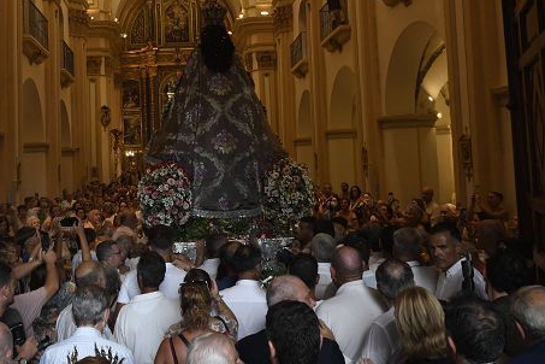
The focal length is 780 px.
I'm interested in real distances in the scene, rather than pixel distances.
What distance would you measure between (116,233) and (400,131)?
24.5 feet

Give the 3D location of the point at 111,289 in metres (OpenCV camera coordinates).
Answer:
(-0.86, 0.57, 4.15)

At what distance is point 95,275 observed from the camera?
3.90m

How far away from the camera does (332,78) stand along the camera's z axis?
1739 cm

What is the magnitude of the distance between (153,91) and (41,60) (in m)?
20.2

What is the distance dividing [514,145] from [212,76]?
340 cm

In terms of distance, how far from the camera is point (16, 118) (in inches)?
523

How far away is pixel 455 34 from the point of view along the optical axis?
997 cm

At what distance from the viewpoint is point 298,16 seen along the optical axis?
22.1 metres

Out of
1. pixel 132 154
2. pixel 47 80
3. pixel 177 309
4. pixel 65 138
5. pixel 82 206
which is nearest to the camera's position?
pixel 177 309

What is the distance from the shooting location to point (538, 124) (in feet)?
14.9

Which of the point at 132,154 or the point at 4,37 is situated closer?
the point at 4,37

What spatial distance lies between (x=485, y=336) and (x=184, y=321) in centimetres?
137

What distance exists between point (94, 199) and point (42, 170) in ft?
4.09

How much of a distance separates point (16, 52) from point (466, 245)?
9701 millimetres

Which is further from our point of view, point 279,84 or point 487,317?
point 279,84

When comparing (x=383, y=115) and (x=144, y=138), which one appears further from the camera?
(x=144, y=138)

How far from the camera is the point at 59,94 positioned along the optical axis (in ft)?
60.2

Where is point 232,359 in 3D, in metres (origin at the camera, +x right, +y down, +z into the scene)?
(-0.12, 0.53, 2.38)

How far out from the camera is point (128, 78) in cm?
3620

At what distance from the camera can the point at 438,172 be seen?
1596 centimetres

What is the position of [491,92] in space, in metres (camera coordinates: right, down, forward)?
(2.58, -1.07, 9.40)

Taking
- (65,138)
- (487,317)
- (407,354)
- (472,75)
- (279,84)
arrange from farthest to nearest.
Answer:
(279,84) > (65,138) > (472,75) > (407,354) > (487,317)
